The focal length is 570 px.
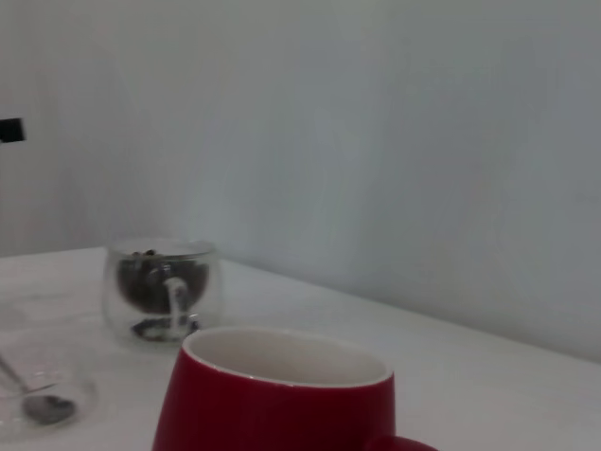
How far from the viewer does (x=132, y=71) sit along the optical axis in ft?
2.75

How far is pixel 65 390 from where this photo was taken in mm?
423

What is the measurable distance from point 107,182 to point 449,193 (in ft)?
1.92

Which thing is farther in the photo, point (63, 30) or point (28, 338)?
point (63, 30)

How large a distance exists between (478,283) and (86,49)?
69.7 centimetres

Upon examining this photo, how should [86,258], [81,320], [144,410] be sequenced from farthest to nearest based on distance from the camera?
[86,258] → [81,320] → [144,410]

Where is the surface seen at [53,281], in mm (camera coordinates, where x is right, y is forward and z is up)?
(-293, 688, -67)

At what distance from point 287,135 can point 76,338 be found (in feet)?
1.05

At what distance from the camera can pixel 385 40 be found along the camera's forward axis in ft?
1.89

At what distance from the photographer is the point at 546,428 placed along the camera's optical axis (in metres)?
0.39

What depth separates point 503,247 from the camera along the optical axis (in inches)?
20.94

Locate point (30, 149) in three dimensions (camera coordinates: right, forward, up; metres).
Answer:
(-0.491, 1.060, 0.139)

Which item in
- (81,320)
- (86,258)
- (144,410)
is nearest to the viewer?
(144,410)

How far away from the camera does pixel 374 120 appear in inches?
23.51

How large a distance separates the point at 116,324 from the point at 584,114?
0.43 metres

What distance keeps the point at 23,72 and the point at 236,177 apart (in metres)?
0.55

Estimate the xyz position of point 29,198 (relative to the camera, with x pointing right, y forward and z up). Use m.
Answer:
(-0.507, 1.090, 0.051)

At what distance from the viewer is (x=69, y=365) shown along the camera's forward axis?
46.5 centimetres

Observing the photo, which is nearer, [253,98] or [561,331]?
[561,331]

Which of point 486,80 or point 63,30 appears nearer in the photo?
point 486,80

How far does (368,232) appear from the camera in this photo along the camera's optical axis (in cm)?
62.4

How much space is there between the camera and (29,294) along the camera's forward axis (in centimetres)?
63.8

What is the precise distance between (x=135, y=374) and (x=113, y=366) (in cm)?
2.7
